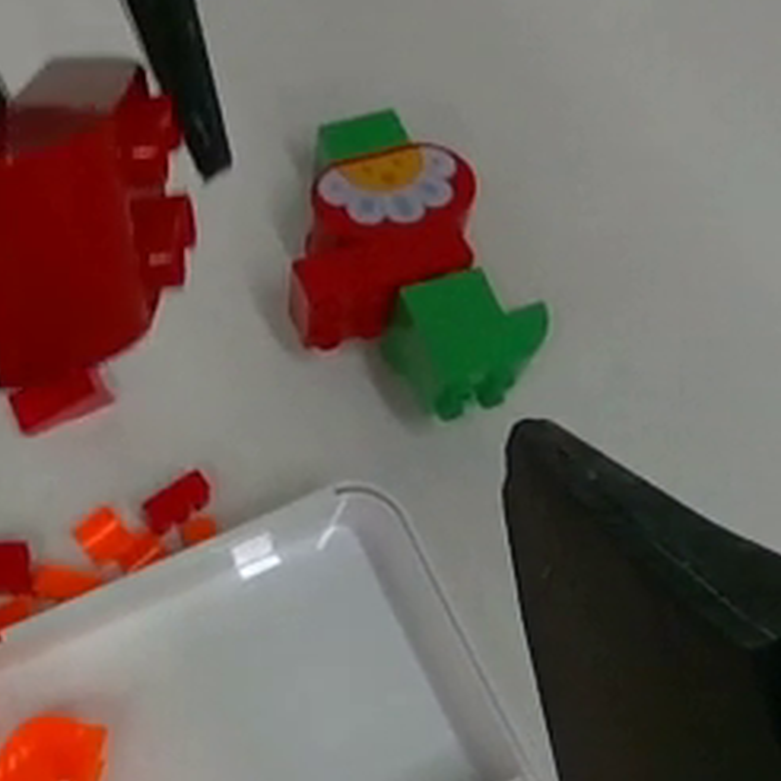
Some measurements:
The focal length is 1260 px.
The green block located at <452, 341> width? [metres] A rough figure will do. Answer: 0.05 metres.
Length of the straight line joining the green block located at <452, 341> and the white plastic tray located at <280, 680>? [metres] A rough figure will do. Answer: 0.13 metres.
